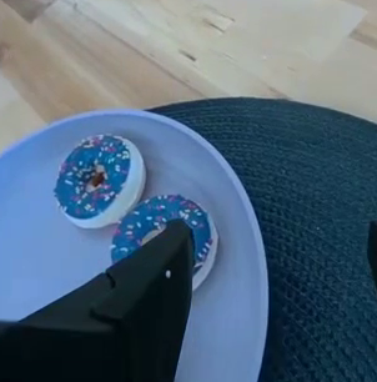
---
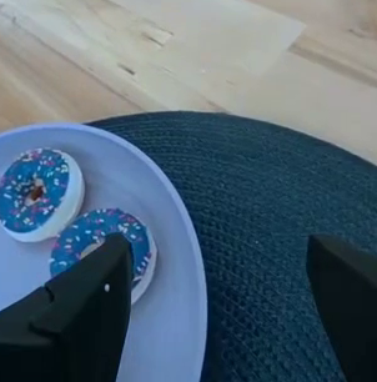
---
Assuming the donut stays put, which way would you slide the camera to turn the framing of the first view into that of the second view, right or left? right
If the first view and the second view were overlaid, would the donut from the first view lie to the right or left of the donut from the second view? right
